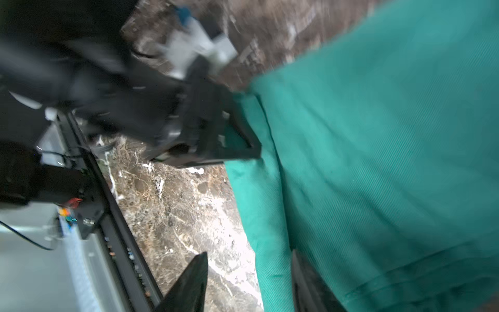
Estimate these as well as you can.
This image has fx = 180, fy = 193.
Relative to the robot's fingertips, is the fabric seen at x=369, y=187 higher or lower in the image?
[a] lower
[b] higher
b
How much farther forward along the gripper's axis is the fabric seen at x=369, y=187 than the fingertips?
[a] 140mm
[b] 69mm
b
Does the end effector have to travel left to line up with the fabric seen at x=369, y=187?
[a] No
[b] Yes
a
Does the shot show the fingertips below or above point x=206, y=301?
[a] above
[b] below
a
